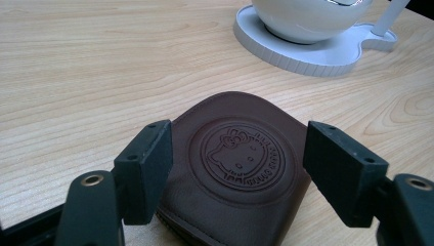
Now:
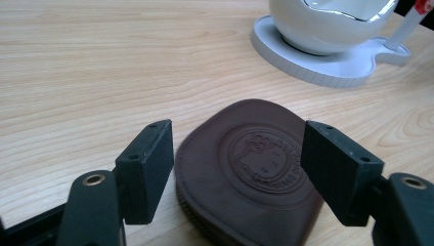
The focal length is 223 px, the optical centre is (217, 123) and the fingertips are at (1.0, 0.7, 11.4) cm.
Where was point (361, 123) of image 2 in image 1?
[347, 112]
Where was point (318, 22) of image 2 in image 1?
[301, 9]
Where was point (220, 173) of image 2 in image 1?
[191, 172]
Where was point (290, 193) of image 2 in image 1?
[264, 189]
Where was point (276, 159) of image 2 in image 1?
[252, 154]
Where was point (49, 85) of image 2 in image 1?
[15, 86]
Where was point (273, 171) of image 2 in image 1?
[248, 167]
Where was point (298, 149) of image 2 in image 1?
[276, 142]
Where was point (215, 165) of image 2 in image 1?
[185, 163]
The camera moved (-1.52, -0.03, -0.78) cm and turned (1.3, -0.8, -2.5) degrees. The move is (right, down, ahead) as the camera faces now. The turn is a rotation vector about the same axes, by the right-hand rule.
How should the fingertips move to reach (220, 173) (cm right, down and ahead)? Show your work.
In image 1: (191, 172)
Lens distortion: small
Corrected for the turn = (191, 172) rotated by (-1.3, 0.8, 2.5) degrees = (192, 176)
Shift in x = 192 - 220 = -28 px
Pixels from centre = 192 - 217 = -25 px
Depth = (focal length · move right - pixels from centre · move ahead) / shift = (223 · (-1.52) - (-25) · (-0.78)) / (-28) = (-338.96 - 19.5) / (-28) = -358.46 / (-28) = 12.8 cm
Right of the camera = (x - centre x) · depth / focal length = (220 - 217) · 12.8 / 223 = 0.2 cm
Down from the camera = (y - centre y) · depth / focal length = (173 - 123) · 12.8 / 223 = 2.9 cm
From the fingertips = (right, down, depth) - fingertips = (0.2, 2.9, 12.8) - (1.0, 0.7, 11.4) = (-0.8, 2.2, 1.4) cm
Between the fingers? no
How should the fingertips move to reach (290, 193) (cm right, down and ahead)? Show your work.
In image 1: (264, 189)
Lens distortion: small
Corrected for the turn = (264, 189) rotated by (-1.3, 0.8, 2.5) degrees = (265, 197)
Shift in x = 265 - 290 = -25 px
Pixels from centre = 265 - 217 = 48 px
Depth = (focal length · move right - pixels from centre · move ahead) / shift = (223 · (-1.52) - 48 · (-0.78)) / (-25) = (-338.96 - (-37.44)) / (-25) = -301.52 / (-25) = 12.1 cm
Right of the camera = (x - centre x) · depth / focal length = (290 - 217) · 12.1 / 223 = 4.0 cm
Down from the camera = (y - centre y) · depth / focal length = (193 - 123) · 12.1 / 223 = 3.8 cm
From the fingertips = (right, down, depth) - fingertips = (4.0, 3.8, 12.1) - (1.0, 0.7, 11.4) = (3.0, 3.1, 0.7) cm
Between the fingers? no
